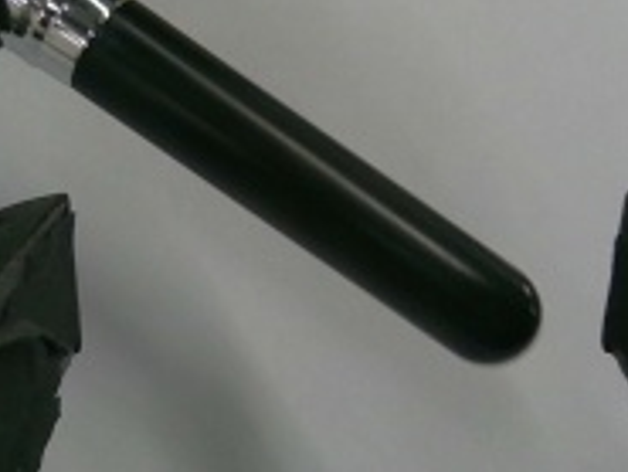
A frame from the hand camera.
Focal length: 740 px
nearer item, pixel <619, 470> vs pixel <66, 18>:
pixel <66, 18>
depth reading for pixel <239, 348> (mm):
166
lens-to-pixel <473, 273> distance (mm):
106
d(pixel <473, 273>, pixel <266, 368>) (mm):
73
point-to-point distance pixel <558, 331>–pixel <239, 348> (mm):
92
